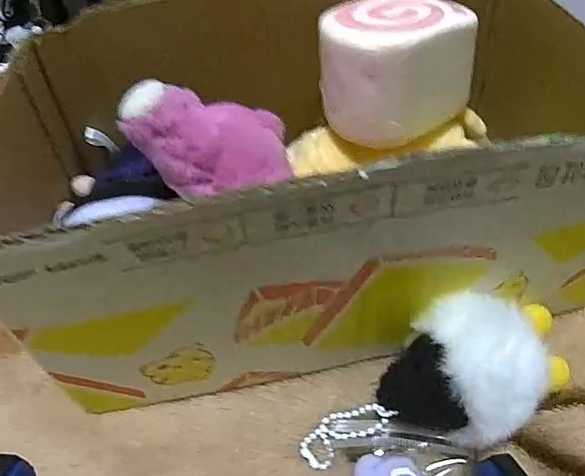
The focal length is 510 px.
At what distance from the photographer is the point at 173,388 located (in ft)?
0.63

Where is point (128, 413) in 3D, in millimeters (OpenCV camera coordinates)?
(-68, 71, 196)

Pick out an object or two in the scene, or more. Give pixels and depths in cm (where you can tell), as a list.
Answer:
- dark purple toy (129, 176): 22.9 cm
- bead chain (334, 435)

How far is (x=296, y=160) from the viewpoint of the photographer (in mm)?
242

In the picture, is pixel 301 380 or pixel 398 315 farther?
pixel 301 380

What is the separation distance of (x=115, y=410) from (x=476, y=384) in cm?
14.2

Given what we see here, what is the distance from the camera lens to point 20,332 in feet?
0.47

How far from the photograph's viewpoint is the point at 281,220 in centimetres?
13.3

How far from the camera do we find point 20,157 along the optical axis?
0.601 feet

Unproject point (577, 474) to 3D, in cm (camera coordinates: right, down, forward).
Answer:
(11.8, 9.0, 16.8)

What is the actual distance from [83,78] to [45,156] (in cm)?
4.6

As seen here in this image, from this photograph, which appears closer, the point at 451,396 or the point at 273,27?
the point at 451,396

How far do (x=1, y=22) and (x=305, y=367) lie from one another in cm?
120.9

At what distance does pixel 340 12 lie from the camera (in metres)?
0.21

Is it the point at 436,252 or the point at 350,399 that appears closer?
the point at 436,252

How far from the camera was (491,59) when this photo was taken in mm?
267

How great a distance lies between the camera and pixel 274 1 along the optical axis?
8.97 inches

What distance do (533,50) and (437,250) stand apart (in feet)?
0.47
